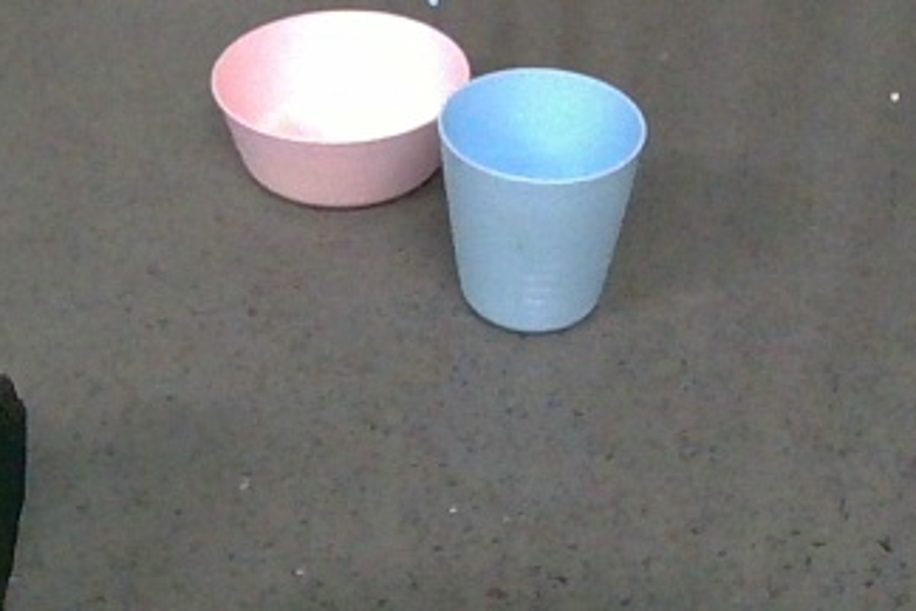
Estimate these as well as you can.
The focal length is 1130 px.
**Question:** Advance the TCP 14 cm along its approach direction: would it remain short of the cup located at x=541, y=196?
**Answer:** Yep.

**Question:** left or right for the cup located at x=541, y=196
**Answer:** right

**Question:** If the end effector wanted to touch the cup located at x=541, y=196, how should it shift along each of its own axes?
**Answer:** Right 4.3 cm / down 14.2 cm / forward 25.7 cm.

